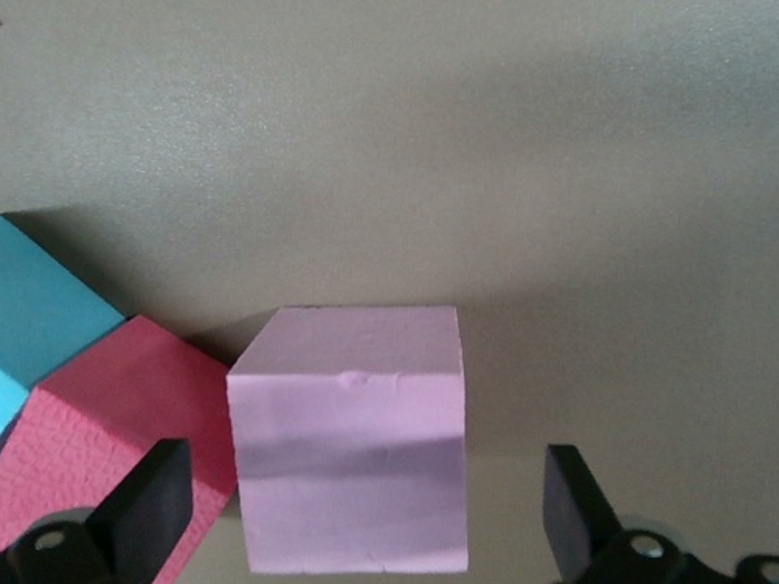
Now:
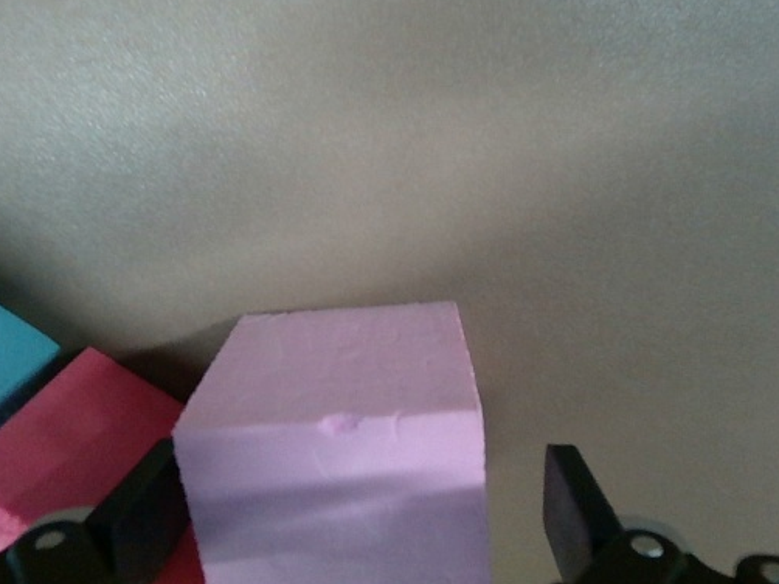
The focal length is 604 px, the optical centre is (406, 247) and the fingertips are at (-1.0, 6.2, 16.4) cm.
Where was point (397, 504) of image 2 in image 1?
[394, 448]
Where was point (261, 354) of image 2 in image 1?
[295, 332]
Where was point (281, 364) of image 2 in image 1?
[311, 339]
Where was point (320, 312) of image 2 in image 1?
[344, 308]
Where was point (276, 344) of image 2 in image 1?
[308, 326]
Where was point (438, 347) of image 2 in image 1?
[436, 334]
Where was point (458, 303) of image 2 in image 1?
[458, 308]
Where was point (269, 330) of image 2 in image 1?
[302, 317]
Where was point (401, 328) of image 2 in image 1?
[408, 321]
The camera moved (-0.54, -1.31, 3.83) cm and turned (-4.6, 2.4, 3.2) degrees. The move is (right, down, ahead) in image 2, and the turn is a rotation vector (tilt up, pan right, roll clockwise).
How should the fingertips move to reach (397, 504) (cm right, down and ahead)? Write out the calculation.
In image 1: (394, 448)
Lens distortion: small
Corrected for the turn = (394, 448) rotated by (4.6, -2.4, -3.2) degrees = (379, 397)
Disparity in y = 397 − 504 = -107 px
Pixels from centre = 397 − 247 = 150 px
Depth = (focal length × move down − pixels from centre × move ahead) / disparity = (604 × (-1.31) − 150 × 3.83) / (-107) = (-791.24 − 574.5) / (-107) = -1365.74 / (-107) = 12.8 cm
Right of the camera = (x − centre x) × depth / focal length = (397 − 406) × 12.8 / 604 = -0.2 cm
Down from the camera = (y − centre y) × depth / focal length = (504 − 247) × 12.8 / 604 = 5.4 cm
Offset = (right, down, depth) − fingertips = (-0.2, 5.4, 12.8) − (-1.0, 6.2, 16.4) = (0.8, -0.8, -3.6) cm
Between the fingers? maybe
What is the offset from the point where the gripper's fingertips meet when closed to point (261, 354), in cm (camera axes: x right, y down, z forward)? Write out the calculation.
In image 1: (295, 332)
Lens distortion: small
Corrected for the turn = (295, 332) rotated by (4.6, -2.4, -3.2) degrees = (273, 290)
Disparity in y = 290 − 354 = -64 px
Pixels from centre = 290 − 247 = 43 px
Depth = (focal length × move down − pixels from centre × move ahead) / disparity = (604 × (-1.31) − 43 × 3.83) / (-64) = (-791.24 − 164.69) / (-64) = -955.93 / (-64) = 14.9 cm
Right of the camera = (x − centre x) × depth / focal length = (261 − 406) × 14.9 / 604 = -3.6 cm
Down from the camera = (y − centre y) × depth / focal length = (354 − 247) × 14.9 / 604 = 2.6 cm
Offset = (right, down, depth) − fingertips = (-3.6, 2.6, 14.9) − (-1.0, 6.2, 16.4) = (-2.6, -3.6, -1.5) cm
Between the fingers? no
